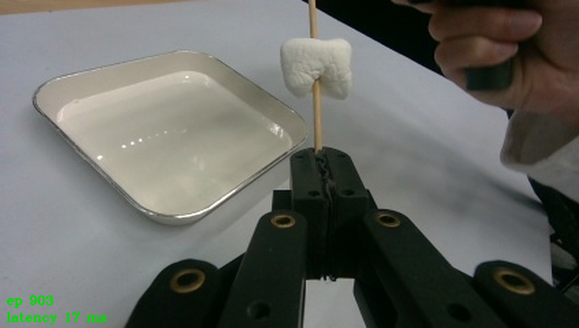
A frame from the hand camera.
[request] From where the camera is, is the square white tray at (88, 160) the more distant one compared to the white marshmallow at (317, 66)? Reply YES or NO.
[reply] YES
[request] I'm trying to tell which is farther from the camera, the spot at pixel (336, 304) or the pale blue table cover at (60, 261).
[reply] the spot at pixel (336, 304)
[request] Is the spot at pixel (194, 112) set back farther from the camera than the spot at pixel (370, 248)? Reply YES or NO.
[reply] YES
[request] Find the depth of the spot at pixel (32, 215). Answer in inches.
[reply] 6.1 in
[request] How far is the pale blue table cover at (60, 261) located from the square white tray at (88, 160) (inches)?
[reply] 2.2 in
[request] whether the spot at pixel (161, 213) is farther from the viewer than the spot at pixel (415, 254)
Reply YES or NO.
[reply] YES
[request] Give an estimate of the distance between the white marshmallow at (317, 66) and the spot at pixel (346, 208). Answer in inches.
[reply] 2.7 in
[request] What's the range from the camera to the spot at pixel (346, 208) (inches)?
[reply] 3.1 in
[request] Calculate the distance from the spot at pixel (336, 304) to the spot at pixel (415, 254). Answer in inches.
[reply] 4.9 in
